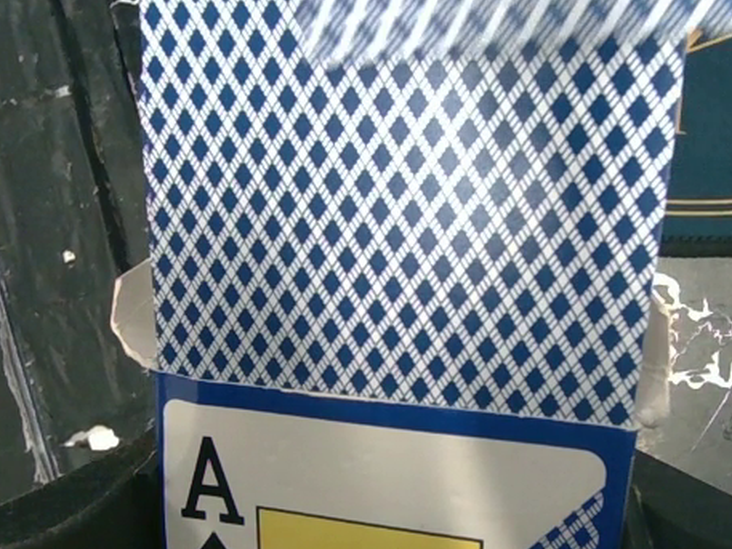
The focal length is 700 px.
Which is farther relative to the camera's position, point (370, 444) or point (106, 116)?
point (106, 116)

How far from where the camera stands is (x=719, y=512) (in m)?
0.077

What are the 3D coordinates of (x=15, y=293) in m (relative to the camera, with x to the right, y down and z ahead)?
(-0.172, 0.010, 0.345)

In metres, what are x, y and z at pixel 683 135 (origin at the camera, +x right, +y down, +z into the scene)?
(0.130, -0.057, 0.284)

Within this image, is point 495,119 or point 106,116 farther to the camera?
point 106,116

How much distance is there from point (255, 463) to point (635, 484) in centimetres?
4.9

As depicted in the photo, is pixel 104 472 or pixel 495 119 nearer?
pixel 495 119

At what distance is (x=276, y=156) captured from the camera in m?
0.082

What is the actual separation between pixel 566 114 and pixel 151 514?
0.241 ft

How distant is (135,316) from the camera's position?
0.099 metres

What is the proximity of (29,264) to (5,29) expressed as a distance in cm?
11.1

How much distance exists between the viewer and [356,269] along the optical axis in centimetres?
8.2

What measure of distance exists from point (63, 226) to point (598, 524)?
0.316m

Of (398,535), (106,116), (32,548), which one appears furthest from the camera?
(106,116)

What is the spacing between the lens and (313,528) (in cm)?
8.9

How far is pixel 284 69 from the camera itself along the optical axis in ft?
0.262

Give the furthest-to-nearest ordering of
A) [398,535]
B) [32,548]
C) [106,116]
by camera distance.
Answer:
[106,116]
[398,535]
[32,548]

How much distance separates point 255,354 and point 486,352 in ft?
0.094

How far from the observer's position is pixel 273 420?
0.288ft

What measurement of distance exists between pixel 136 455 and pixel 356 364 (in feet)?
0.137

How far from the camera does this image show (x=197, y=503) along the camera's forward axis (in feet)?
0.306

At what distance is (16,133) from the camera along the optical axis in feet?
1.115

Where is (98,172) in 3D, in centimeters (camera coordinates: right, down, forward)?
(-12.7, -4.8, 33.6)
